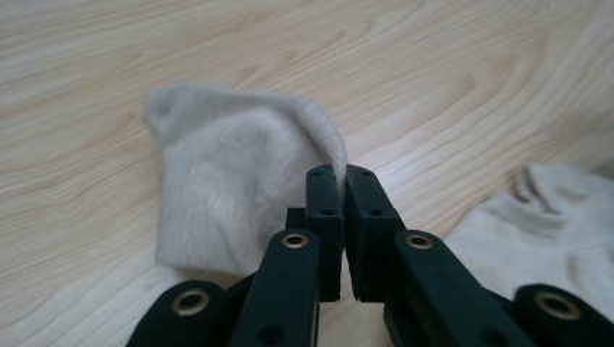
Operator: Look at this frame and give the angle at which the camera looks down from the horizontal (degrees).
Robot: 56
